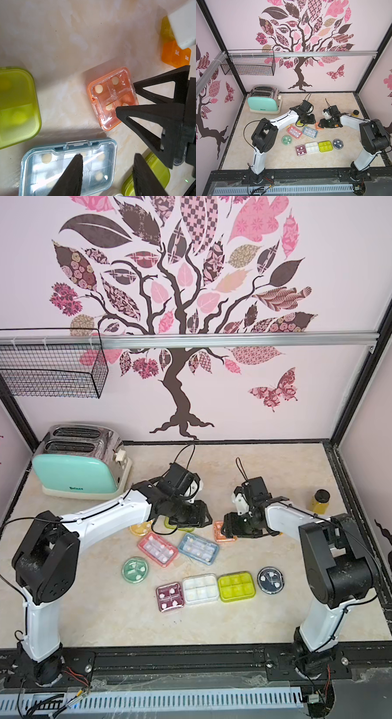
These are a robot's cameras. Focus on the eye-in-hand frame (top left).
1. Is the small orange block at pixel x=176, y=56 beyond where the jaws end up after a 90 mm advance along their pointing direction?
Yes
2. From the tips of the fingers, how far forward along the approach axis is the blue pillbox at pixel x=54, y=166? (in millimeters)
32 mm
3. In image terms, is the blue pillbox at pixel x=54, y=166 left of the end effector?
Yes
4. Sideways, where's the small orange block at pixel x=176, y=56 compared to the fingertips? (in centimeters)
13.4 cm right
